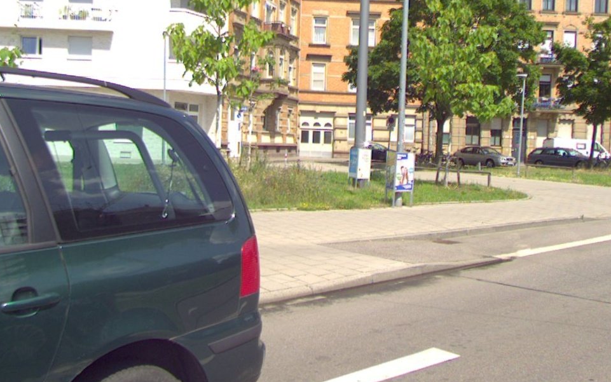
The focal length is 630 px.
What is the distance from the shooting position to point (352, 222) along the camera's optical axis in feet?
38.6

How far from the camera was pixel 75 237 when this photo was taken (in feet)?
12.2

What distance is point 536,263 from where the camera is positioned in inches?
364

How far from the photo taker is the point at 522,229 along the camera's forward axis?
13.2 meters

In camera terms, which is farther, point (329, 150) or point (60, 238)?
point (329, 150)

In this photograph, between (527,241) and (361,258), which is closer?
(361,258)

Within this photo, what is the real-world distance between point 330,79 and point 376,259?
43.3m

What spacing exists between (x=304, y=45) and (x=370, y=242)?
4196 centimetres

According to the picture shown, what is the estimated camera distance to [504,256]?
9.77 metres

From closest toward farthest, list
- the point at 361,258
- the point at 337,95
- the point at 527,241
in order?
1. the point at 361,258
2. the point at 527,241
3. the point at 337,95

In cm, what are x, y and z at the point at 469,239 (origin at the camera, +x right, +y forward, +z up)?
(288, 1149, -82)

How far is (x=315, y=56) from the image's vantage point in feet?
165

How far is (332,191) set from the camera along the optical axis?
56.5 feet

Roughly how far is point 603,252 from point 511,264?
2291mm

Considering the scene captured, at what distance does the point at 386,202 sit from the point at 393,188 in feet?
1.22

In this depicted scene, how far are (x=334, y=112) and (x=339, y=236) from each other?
4155 centimetres

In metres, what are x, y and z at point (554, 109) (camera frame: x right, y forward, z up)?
(20.31, 53.12, 6.45)

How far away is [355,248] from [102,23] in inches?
1117

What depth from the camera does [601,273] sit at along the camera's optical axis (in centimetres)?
846

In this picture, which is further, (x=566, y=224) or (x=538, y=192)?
(x=538, y=192)

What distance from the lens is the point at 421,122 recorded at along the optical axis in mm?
51863

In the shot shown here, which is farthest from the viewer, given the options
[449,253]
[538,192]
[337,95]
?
[337,95]

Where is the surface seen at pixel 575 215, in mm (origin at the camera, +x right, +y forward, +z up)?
(6215, 15201, -515)
